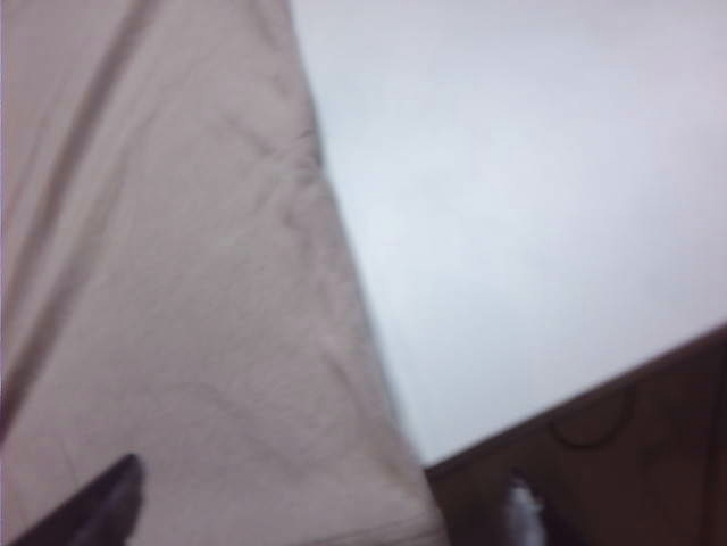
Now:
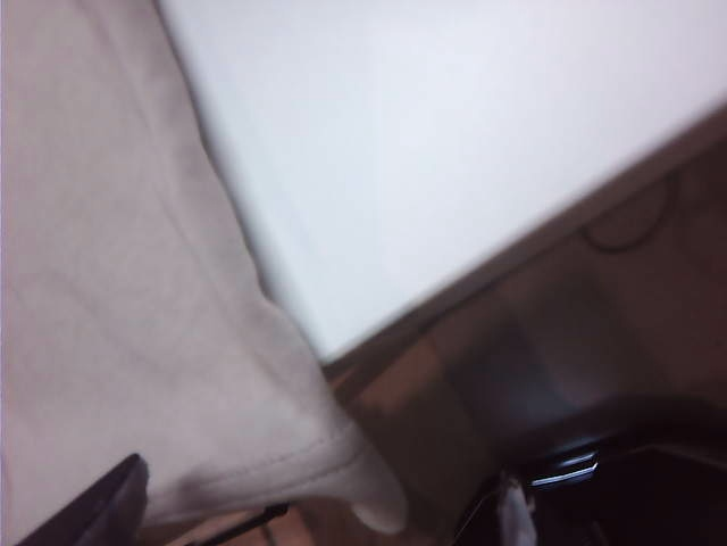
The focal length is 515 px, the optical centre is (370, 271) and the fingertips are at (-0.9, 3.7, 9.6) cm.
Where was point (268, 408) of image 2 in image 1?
[382, 494]
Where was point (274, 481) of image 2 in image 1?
[388, 538]
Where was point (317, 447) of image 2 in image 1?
[420, 518]
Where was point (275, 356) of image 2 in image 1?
[397, 457]
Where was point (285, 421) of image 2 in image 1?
[396, 501]
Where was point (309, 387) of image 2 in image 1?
[419, 480]
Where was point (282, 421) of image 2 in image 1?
[393, 502]
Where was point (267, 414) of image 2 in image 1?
[380, 498]
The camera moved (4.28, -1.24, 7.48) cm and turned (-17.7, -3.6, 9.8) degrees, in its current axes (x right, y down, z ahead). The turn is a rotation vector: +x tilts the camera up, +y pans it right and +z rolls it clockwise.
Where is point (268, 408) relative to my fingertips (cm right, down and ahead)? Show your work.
Same point in image 1: (382, 494)
Lens distortion: small
Corrected for the turn = (382, 494) rotated by (17.7, 3.6, -9.8) degrees = (434, 316)
Shift in x = 434 − 268 = 166 px
Pixels from centre = 434 − 370 = 64 px
Depth = (focal length × move right − pixels from centre × move ahead) / shift = (515 × 4.28 − 64 × 7.48) / 166 = (2204.2 − 478.72) / 166 = 1725.48 / 166 = 10.4 cm
Right of the camera = (x − centre x) × depth / focal length = (268 − 370) × 10.4 / 515 = -2.1 cm
Down from the camera = (y − centre y) × depth / focal length = (408 − 271) × 10.4 / 515 = 2.8 cm
From the fingertips = (right, down, depth) − fingertips = (-2.1, 2.8, 10.4) − (-0.9, 3.7, 9.6) = (-1.2, -0.9, 0.8) cm
Between the fingers? maybe
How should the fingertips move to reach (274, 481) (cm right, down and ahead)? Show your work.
Same point in image 1: (388, 538)
Lens distortion: small
Corrected for the turn = (388, 538) rotated by (17.7, 3.6, -9.8) degrees = (445, 352)
Shift in x = 445 − 274 = 171 px
Pixels from centre = 445 − 370 = 75 px
Depth = (focal length × move right − pixels from centre × move ahead) / shift = (515 × 4.28 − 75 × 7.48) / 171 = (2204.2 − 561) / 171 = 1643.2 / 171 = 9.6 cm
Right of the camera = (x − centre x) × depth / focal length = (274 − 370) × 9.6 / 515 = -1.8 cm
Down from the camera = (y − centre y) × depth / focal length = (481 − 271) × 9.6 / 515 = 3.9 cm
From the fingertips = (right, down, depth) − fingertips = (-1.8, 3.9, 9.6) − (-0.9, 3.7, 9.6) = (-0.9, 0.2, 0.0) cm
Between the fingers? yes
